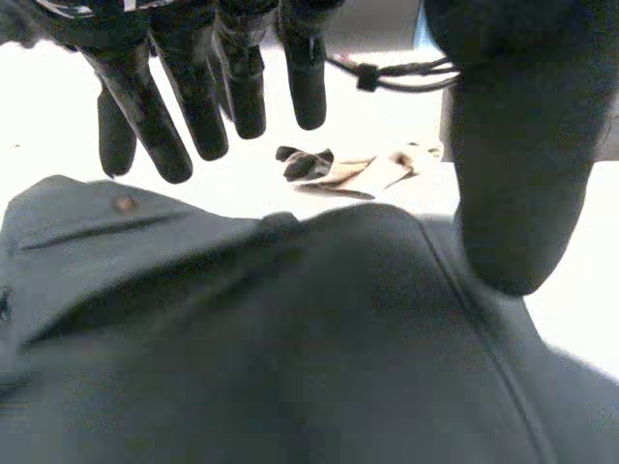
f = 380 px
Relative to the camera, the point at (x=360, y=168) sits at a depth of fifty-four centimetres.
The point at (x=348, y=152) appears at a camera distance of fifty-four centimetres.
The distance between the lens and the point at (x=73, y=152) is sixty-six centimetres.
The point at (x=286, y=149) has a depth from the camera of sixty-four centimetres.
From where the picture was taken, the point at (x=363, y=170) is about fifty-four centimetres away.
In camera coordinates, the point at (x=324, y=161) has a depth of fifty-seven centimetres.
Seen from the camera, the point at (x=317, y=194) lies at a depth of sixty centimetres.
